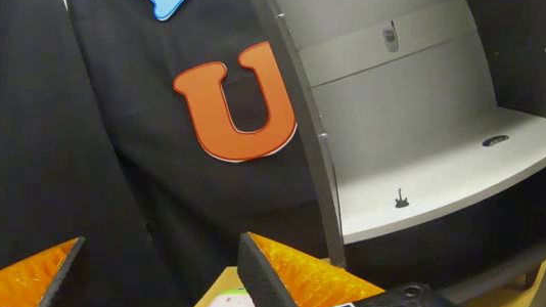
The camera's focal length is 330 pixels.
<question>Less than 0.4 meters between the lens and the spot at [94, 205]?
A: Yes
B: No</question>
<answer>B</answer>
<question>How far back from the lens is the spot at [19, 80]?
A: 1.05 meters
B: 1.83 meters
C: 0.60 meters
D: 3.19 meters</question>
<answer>C</answer>
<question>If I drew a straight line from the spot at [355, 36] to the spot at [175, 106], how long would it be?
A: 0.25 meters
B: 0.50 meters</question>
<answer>B</answer>
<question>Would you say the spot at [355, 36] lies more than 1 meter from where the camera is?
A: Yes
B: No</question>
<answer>B</answer>
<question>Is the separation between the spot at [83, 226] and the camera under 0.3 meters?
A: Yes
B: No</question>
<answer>B</answer>
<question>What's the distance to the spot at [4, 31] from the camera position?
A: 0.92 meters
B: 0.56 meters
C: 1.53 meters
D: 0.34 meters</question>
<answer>B</answer>
